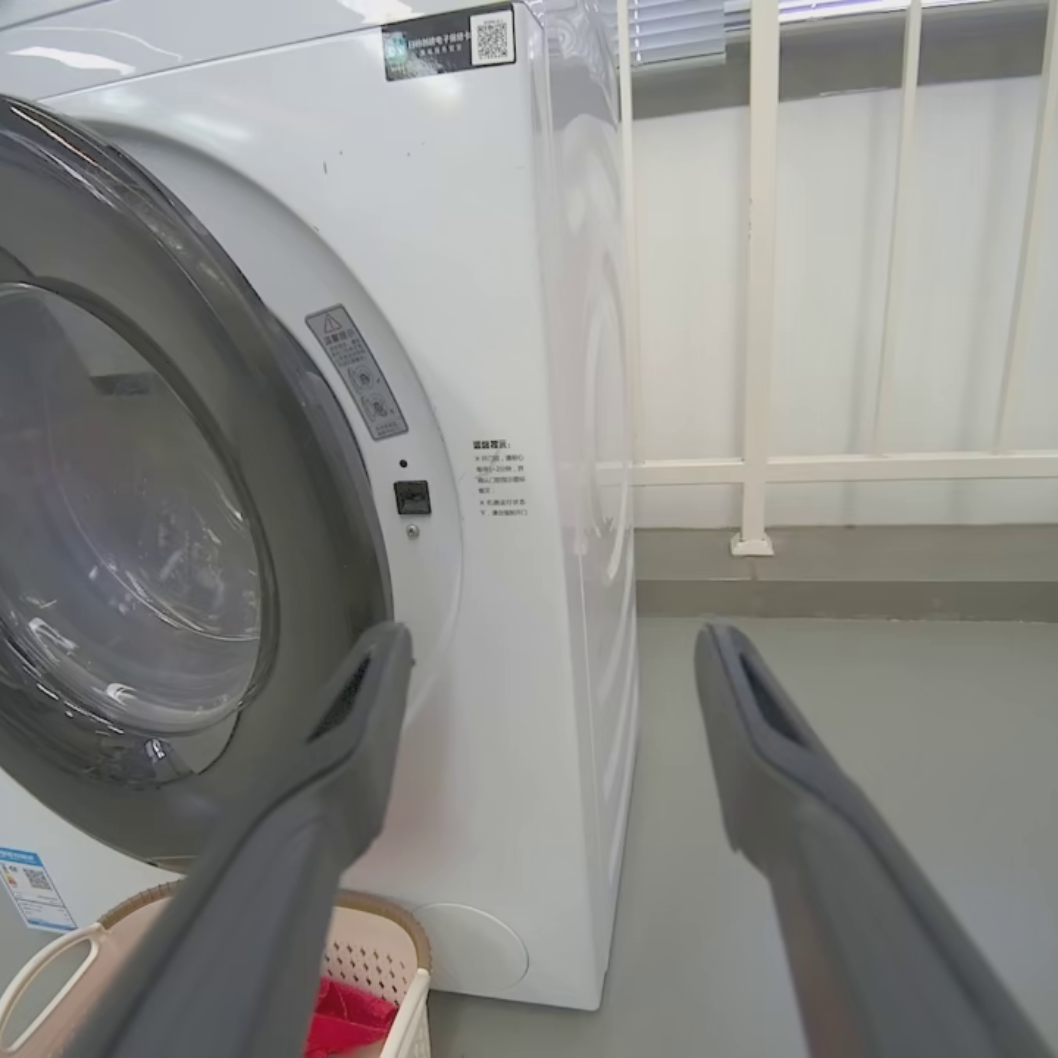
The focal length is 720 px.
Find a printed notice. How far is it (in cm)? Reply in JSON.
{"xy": [494, 460], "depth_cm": 42.2}
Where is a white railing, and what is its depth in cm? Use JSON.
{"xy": [756, 468], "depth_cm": 131.2}
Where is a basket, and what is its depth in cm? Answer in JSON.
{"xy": [376, 957], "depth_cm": 59.2}
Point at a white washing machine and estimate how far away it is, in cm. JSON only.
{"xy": [168, 254], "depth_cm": 35.1}
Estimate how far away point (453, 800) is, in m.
0.54
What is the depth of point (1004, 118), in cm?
109.6
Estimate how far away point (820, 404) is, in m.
1.32
